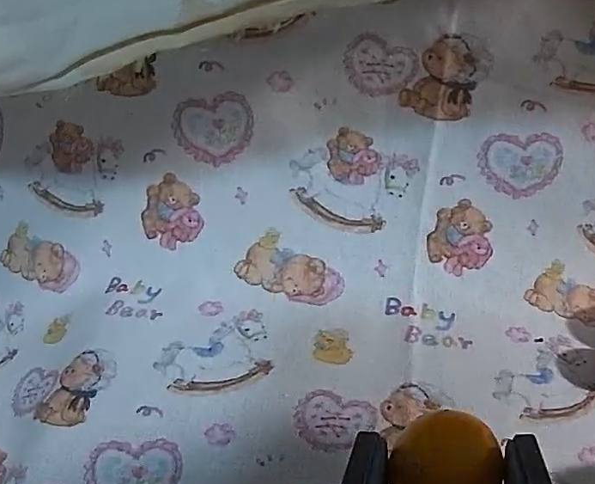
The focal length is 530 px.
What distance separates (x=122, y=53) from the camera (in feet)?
0.45

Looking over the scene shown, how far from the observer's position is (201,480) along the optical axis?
0.523 feet

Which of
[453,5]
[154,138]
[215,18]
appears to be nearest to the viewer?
[215,18]

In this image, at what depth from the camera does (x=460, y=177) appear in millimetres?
218

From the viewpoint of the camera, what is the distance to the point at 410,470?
0.340 ft

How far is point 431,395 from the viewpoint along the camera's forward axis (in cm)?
18.3

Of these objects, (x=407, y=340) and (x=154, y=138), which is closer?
(x=407, y=340)

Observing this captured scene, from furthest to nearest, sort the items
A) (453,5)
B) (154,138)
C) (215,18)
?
(154,138) → (453,5) → (215,18)

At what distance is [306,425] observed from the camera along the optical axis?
17.5 centimetres

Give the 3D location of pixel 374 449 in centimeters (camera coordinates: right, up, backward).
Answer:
(1.5, -4.2, -10.2)

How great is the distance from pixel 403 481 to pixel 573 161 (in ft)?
0.54

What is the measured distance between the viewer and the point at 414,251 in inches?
9.10

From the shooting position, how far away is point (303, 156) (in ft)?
0.73

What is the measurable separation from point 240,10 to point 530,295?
0.17 m

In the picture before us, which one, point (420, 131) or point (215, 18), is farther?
point (420, 131)

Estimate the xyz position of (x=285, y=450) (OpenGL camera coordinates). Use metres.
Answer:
(-0.006, -0.069, -0.168)

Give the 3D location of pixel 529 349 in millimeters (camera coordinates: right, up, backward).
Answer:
(94, -43, -197)

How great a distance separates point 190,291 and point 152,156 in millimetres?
62

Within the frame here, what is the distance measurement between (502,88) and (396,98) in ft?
0.14

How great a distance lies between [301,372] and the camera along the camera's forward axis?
195mm

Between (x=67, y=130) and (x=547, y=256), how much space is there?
23.2cm

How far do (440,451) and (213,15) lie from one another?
0.402 ft

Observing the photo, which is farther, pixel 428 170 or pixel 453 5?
pixel 428 170
